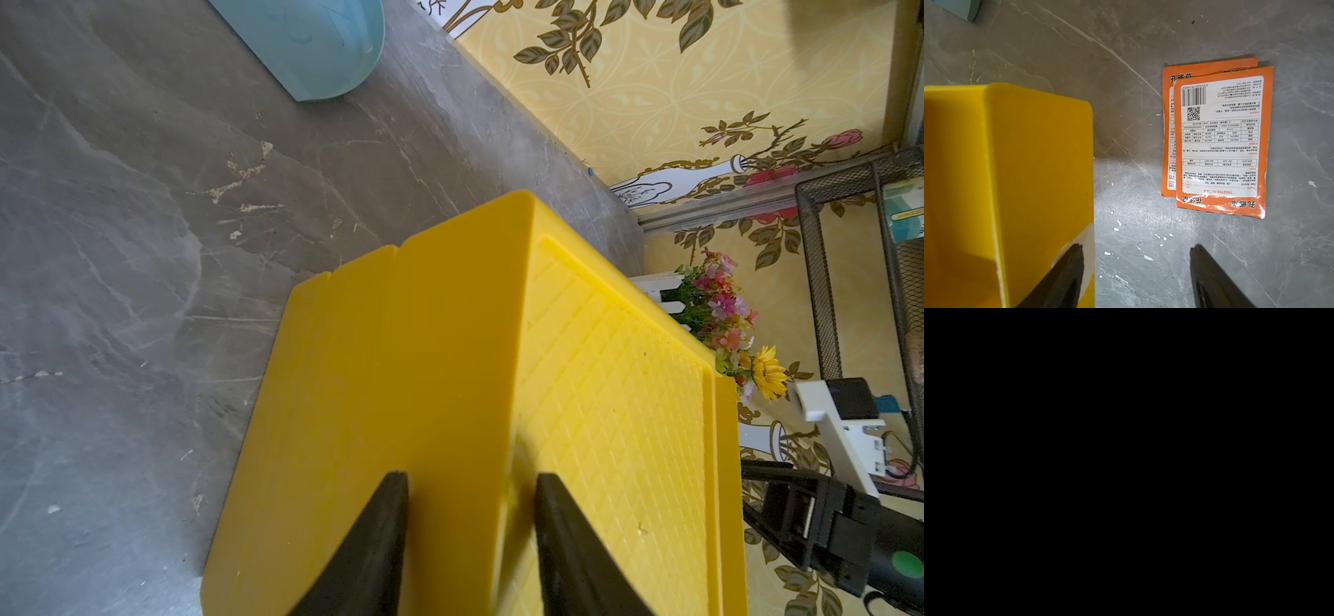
[request] From the wrist camera, does the seed bags @ 1218,138 show up left or right of the gripper? Answer in a sentence.
[reply] The answer is right.
[request] Forward gap along the gripper's pointing direction between gripper tips and the seed bags @ 1218,138? Answer in a sentence.
[reply] That'd be 15.1 centimetres.
